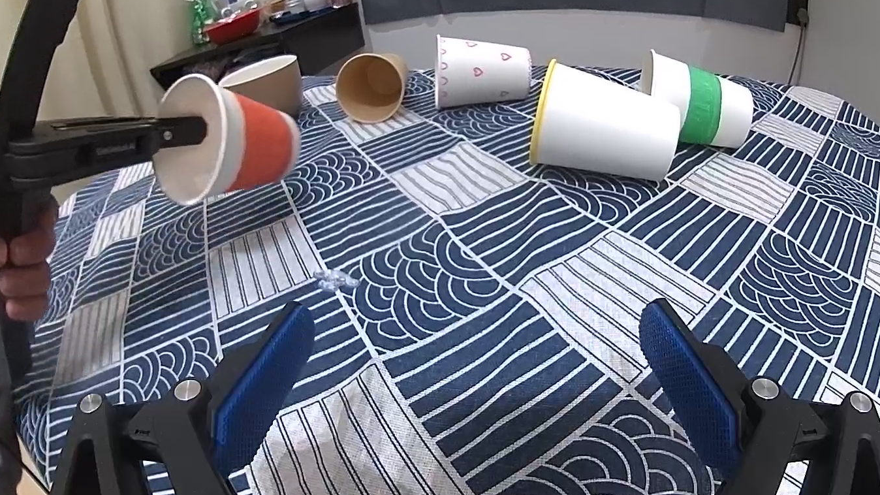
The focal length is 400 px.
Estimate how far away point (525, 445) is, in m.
0.12
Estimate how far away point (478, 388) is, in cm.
14.8
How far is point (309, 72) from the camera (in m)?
0.89
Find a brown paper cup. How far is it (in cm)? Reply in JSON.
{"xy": [370, 81], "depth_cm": 40.1}
